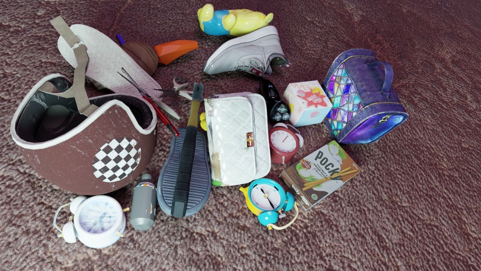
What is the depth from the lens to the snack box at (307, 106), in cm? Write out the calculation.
Edge pixels: (286, 103), (331, 103)
True size parallel to the image plane ≈ 12.2 cm
Size in the image = 331 − 286 = 45 px
Focal length ≈ 340 px
Distance from the camera = focal length × true size ÷ size in the image = 340 × 12.2 ÷ 45 = 92.2 cm
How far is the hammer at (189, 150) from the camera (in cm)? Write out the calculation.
Edge pixels: (196, 83), (178, 217)
True size parallel to the image plane ≈ 26.4 cm
Size in the image = √((196 − 178)² + (217 − 83)²) = 135 px
Distance from the camera = focal length × true size ÷ size in the image = 340 × 26.4 ÷ 135 = 66.5 cm
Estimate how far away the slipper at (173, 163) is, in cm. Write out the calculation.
Edge pixels: (182, 127), (171, 215)
True size parallel to the image plane ≈ 18.5 cm
Size in the image = √((182 − 171)² + (215 − 127)²) = 89 px
Distance from the camera = focal length × true size ÷ size in the image = 340 × 18.5 ÷ 89 = 70.7 cm
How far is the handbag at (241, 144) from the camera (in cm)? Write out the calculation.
Edge pixels: (237, 92), (237, 185)
True size parallel to the image plane ≈ 19.9 cm
Size in the image = 185 − 92 = 93 px
Distance from the camera = focal length × true size ÷ size in the image = 340 × 19.9 ÷ 93 = 72.8 cm
